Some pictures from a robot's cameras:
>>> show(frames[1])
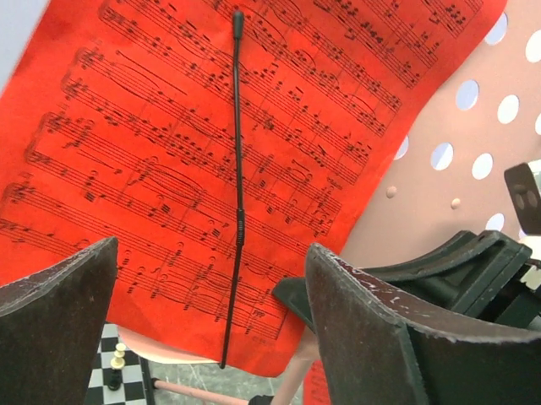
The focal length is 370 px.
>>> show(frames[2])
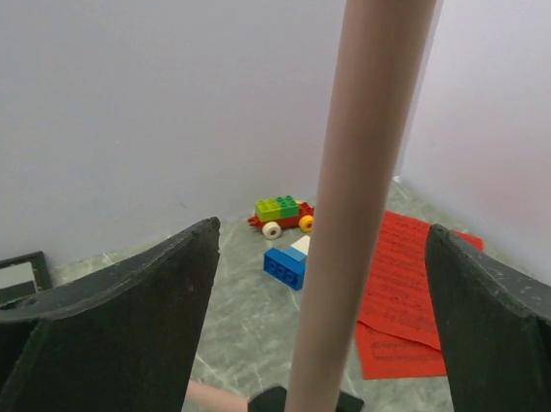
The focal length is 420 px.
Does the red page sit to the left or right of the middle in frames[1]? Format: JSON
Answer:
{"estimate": "left"}
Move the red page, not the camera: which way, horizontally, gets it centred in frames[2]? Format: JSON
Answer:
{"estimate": "left"}
